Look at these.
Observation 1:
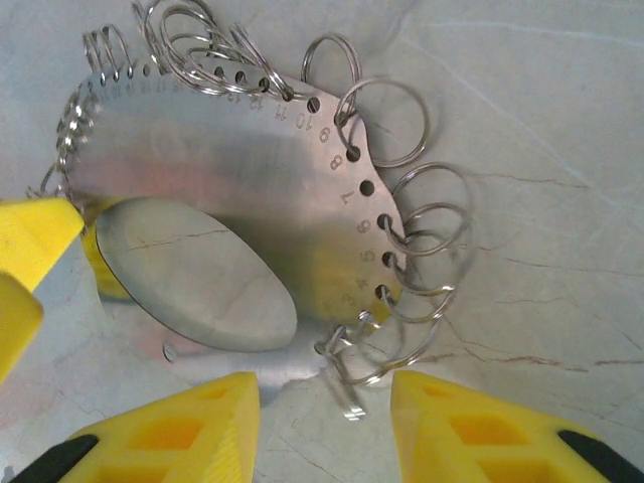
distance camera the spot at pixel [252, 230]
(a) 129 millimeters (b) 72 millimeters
a
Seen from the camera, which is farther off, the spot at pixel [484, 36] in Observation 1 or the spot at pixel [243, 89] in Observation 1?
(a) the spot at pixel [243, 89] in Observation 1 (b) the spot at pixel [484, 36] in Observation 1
a
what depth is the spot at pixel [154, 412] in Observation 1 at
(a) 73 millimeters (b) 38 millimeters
a
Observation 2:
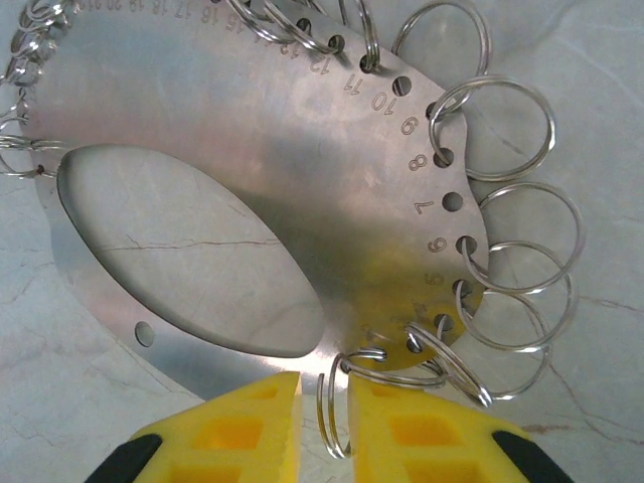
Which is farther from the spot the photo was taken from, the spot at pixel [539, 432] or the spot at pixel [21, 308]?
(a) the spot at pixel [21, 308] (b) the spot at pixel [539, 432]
a
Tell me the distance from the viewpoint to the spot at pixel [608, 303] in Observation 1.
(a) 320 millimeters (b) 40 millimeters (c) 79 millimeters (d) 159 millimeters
c
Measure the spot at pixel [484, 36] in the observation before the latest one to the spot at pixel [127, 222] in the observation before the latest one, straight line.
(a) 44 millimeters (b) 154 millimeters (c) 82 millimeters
b
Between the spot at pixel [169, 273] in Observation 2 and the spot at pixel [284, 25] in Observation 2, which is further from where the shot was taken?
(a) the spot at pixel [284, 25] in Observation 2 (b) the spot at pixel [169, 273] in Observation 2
b
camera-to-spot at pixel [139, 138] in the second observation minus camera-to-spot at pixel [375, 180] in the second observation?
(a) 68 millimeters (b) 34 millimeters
b
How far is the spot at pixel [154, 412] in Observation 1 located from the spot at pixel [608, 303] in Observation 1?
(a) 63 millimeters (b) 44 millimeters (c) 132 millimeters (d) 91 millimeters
d
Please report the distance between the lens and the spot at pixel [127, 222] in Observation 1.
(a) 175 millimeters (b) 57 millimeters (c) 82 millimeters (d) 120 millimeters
a
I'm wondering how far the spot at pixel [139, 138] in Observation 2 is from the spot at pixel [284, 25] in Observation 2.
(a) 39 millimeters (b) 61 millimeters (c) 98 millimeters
b
